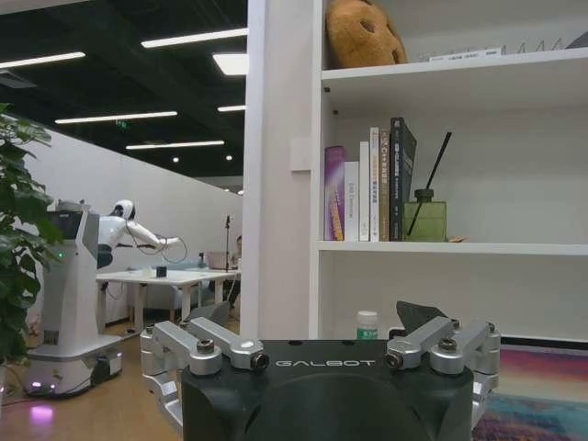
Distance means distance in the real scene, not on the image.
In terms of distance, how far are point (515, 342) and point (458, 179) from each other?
0.479 metres

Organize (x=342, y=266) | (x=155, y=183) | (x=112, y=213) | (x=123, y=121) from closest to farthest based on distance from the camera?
(x=342, y=266) → (x=112, y=213) → (x=155, y=183) → (x=123, y=121)

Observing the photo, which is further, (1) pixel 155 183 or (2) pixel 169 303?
(1) pixel 155 183

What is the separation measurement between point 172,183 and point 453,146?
17.207ft

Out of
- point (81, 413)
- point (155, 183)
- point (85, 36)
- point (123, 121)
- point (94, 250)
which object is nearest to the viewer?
point (81, 413)

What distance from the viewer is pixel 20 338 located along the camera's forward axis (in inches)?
77.14

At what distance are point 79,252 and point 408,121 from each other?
245.1 cm

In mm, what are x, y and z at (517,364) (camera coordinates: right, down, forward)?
(316, 198, 505)

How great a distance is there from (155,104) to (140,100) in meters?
0.354

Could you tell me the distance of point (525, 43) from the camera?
2.832 ft

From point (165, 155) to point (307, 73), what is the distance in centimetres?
682.7

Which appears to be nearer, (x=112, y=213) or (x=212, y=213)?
(x=112, y=213)

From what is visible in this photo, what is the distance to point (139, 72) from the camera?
201.96 inches

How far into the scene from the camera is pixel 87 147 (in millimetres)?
4160

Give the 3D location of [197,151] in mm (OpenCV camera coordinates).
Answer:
(-1900, -1448, 7073)

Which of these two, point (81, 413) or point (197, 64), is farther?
point (197, 64)

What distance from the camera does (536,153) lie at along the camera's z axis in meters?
0.843

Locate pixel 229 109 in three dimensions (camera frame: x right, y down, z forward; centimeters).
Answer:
(-123.0, -216.0, 675.6)

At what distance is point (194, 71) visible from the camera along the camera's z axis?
5.982m

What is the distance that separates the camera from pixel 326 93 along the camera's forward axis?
2.619 feet

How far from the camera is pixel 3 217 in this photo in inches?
83.18

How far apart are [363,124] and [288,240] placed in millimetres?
366

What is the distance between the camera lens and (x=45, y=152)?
3.685m
